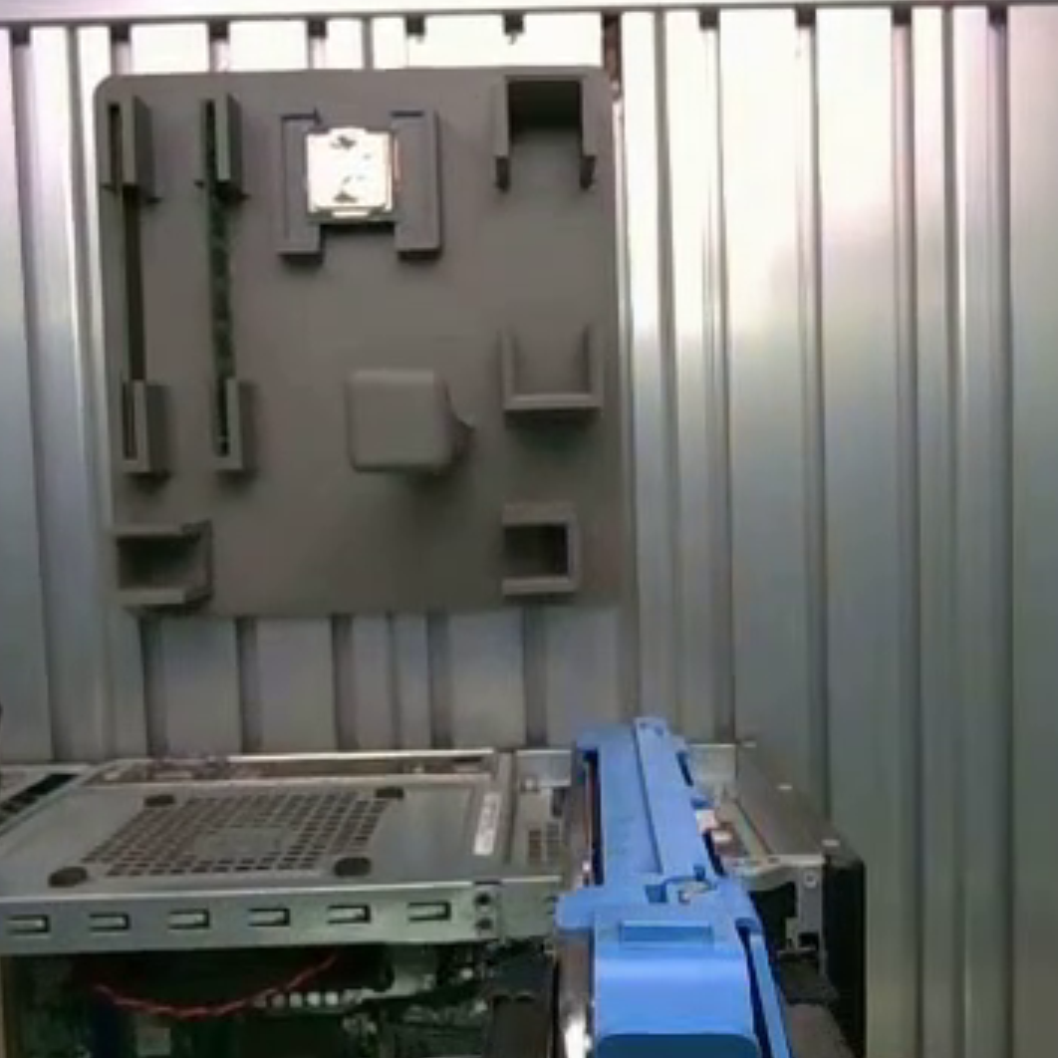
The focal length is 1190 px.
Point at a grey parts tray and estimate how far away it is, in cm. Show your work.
Location: (360, 264)
Endpoints: (354, 73), (369, 610)
Span in pixels = sqrt((369 - 354)**2 + (610 - 73)**2) = 537 px
True span ~ 21.5 cm
Distance = focal length * true span / span in pixels = 1190 * 21.5 / 537 = 47.6 cm
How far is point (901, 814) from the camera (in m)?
0.501
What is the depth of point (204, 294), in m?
0.468
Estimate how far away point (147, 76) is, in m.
0.466
